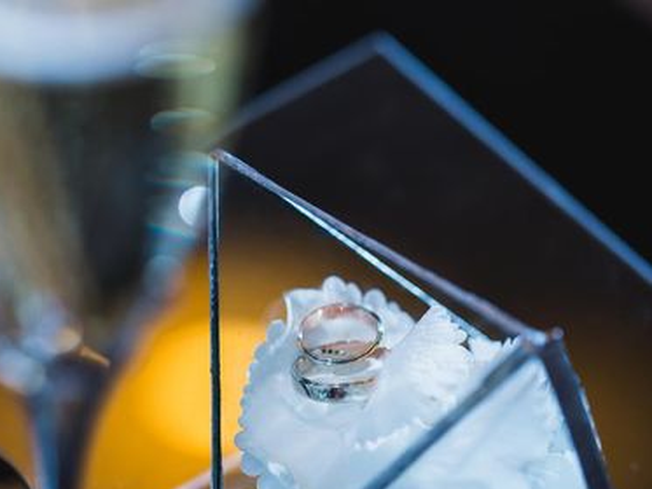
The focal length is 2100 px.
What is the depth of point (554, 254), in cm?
59.4
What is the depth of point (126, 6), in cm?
67.3
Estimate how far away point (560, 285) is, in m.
0.584
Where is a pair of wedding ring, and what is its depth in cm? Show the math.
Position in the image: (339, 353)
Edges: (320, 400), (355, 306)
Size in pixels = √((355 - 320)² + (400 - 306)²) = 100 px
Actual size ≈ 2.3 cm
Depth = focal length × actual size / size in pixels = 2100 × 2.3 / 100 = 48.3 cm
